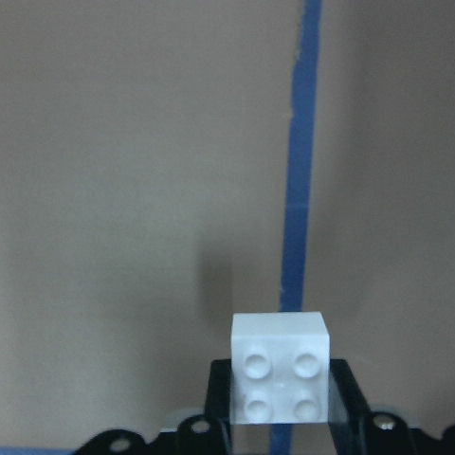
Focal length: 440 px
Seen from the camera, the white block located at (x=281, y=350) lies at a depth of 13.9 centimeters.
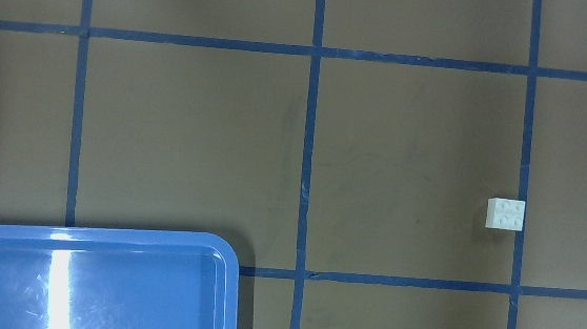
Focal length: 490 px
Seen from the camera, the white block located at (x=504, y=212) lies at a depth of 52.3 centimeters.
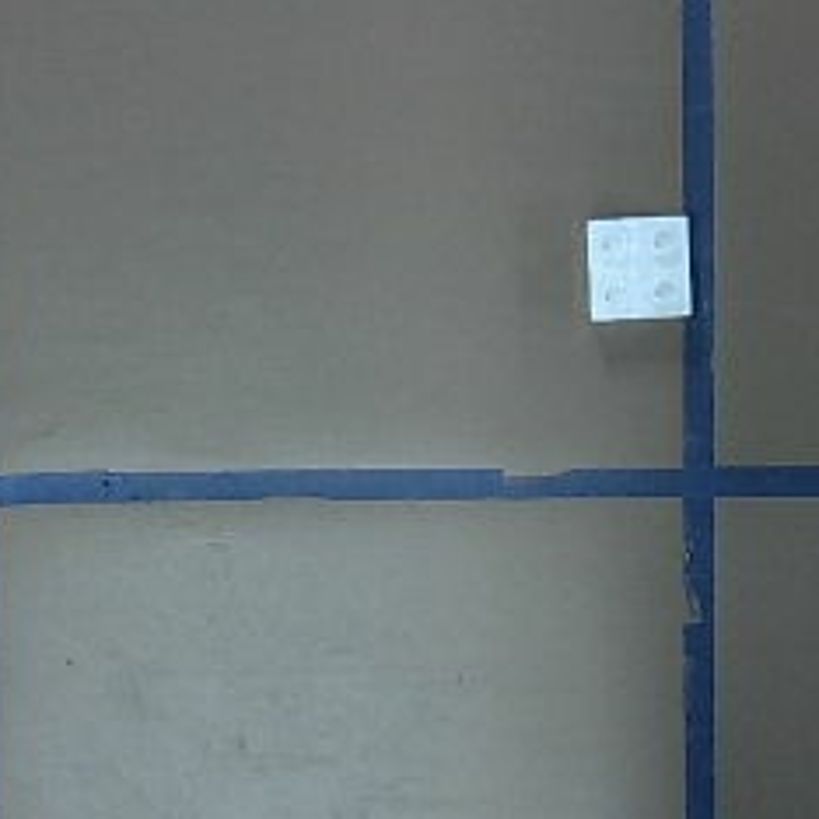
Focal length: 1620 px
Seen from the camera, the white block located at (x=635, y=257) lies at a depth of 50.8 centimeters.
